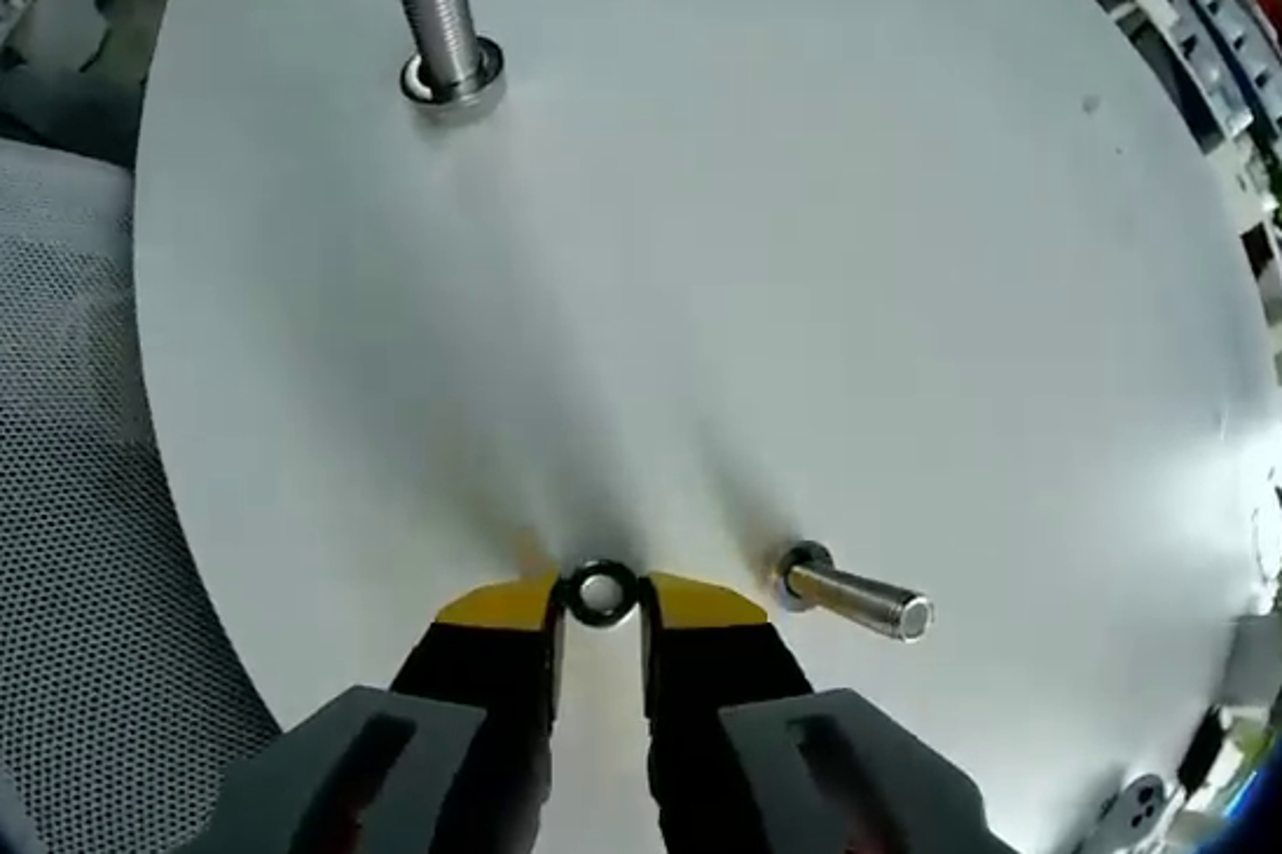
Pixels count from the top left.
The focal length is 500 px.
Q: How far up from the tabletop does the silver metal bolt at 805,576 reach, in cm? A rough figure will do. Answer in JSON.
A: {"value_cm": 6}
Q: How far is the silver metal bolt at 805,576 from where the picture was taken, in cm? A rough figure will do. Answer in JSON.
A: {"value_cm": 11}
